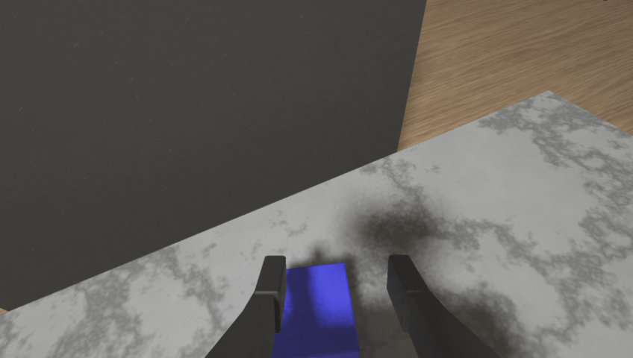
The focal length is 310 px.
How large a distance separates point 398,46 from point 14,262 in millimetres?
652

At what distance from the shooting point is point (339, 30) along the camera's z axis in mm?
434

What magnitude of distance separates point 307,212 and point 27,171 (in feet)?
1.174

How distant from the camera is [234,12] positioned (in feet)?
1.175

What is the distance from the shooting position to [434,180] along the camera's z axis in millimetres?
267

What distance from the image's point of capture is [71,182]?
40.6cm

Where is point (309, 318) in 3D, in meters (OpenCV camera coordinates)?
(-0.003, 0.068, 0.154)

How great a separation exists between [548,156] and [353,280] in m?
0.212

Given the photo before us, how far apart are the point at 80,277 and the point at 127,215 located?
0.508 feet

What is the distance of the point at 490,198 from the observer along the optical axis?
25.1 centimetres

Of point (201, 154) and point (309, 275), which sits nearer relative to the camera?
point (309, 275)

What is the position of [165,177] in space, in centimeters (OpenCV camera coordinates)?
(-22.4, -0.2, 46.6)

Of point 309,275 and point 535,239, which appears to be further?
point 535,239

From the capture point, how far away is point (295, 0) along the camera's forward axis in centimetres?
38.0

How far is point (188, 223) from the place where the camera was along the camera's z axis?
21.73 inches

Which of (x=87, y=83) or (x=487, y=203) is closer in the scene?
(x=487, y=203)

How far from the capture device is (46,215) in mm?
421
